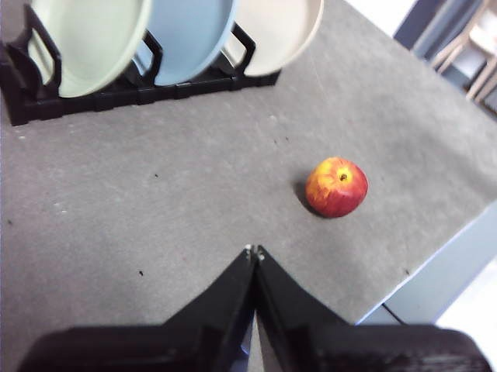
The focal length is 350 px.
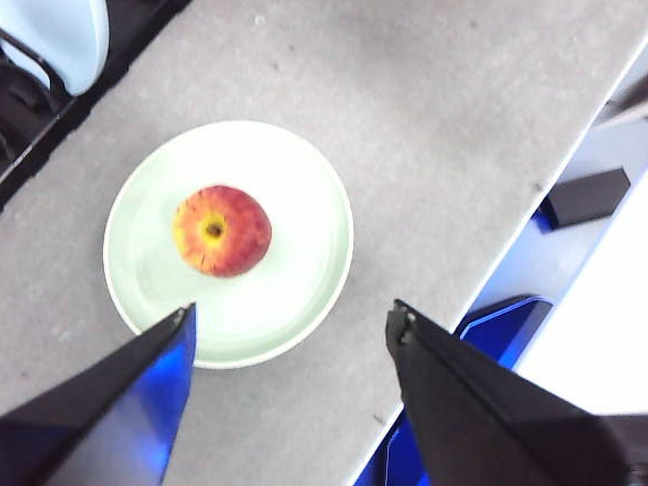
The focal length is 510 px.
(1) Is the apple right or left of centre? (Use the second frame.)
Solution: Left
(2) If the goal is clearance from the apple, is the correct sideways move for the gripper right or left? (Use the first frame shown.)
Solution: Left
